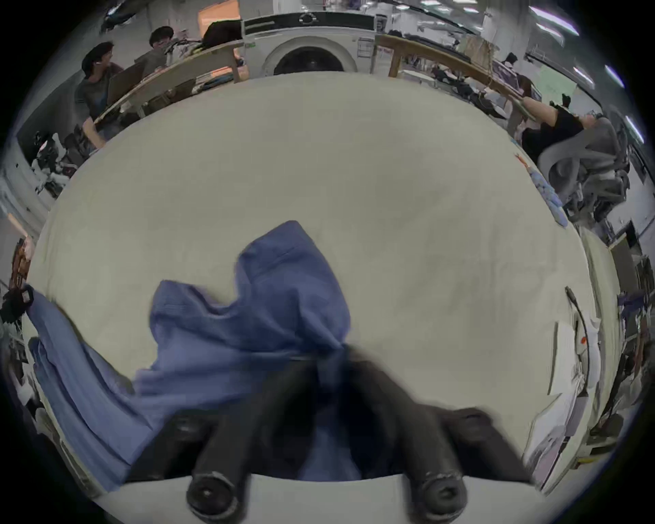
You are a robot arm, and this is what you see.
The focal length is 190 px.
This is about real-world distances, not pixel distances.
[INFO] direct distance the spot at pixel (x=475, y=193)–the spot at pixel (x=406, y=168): 9.2 centimeters
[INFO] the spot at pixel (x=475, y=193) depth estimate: 17.4 centimeters
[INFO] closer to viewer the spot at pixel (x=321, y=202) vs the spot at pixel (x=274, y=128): The spot at pixel (x=321, y=202)
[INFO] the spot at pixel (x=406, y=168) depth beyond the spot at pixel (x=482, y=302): 6.0 centimeters
